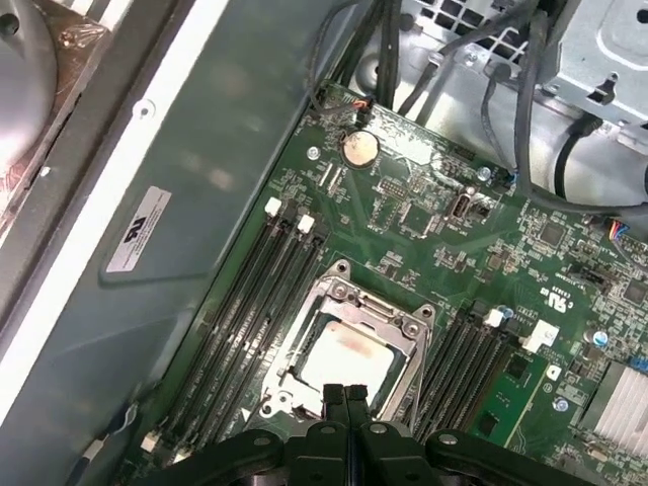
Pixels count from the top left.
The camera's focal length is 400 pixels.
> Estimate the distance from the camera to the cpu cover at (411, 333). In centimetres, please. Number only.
22.4
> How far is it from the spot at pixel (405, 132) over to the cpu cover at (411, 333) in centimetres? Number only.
11.7
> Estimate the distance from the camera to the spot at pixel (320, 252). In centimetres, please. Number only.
23.5
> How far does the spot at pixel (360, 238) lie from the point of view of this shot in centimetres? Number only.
23.5
